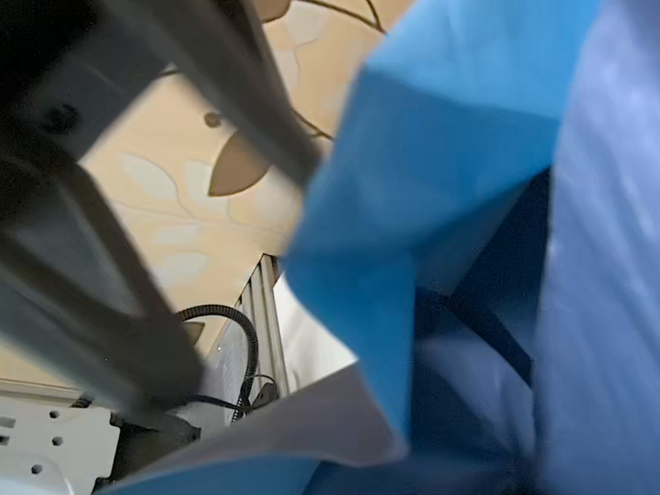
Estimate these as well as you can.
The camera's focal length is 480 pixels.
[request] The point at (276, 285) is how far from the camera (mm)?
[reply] Depth: 655 mm.
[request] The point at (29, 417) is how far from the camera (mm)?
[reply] Depth: 409 mm.
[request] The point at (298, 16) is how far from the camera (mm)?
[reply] Depth: 597 mm.
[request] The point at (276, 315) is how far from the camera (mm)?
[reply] Depth: 616 mm.
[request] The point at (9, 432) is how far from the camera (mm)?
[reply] Depth: 397 mm.
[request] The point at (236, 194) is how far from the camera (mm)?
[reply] Depth: 689 mm.
